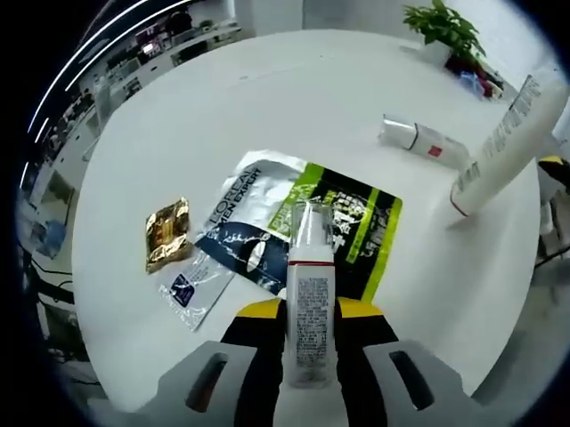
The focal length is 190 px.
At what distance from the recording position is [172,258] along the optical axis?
0.137m

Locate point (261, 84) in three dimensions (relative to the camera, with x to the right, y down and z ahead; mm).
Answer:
(-73, -230, 258)

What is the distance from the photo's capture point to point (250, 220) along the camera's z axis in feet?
0.488

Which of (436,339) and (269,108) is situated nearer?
(436,339)

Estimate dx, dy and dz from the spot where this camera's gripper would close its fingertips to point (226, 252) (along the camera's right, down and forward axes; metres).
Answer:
(-0.058, -0.024, 0.014)

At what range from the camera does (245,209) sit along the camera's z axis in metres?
0.153

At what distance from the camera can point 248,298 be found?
127 mm

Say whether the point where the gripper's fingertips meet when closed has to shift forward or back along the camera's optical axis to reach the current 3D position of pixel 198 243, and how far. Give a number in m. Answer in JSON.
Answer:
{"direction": "forward", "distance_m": 0.019}

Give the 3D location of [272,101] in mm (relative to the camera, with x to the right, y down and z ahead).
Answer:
(-45, -168, 230)

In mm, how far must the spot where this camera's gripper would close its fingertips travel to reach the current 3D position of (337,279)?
28

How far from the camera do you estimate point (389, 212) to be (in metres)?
0.152

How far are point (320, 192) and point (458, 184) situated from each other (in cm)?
12.0

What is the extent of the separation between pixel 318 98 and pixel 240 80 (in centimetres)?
17.4

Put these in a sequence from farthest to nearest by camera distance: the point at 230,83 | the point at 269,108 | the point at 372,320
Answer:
the point at 230,83 → the point at 269,108 → the point at 372,320

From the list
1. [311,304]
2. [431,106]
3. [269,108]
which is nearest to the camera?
[311,304]

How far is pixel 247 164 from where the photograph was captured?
17.8 centimetres

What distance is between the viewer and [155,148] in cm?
20.6

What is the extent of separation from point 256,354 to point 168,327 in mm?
122

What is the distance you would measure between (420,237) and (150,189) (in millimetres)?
298

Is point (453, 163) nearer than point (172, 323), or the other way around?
point (172, 323)

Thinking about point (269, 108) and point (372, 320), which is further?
point (269, 108)

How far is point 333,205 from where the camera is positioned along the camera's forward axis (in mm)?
154

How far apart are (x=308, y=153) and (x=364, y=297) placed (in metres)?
0.143

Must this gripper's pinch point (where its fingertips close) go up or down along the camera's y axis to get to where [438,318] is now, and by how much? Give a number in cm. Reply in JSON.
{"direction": "down", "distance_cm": 3.5}

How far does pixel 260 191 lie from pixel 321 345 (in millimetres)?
129

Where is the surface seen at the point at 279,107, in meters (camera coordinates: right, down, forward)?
(-0.033, -0.152, 0.222)

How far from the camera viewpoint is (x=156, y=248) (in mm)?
140
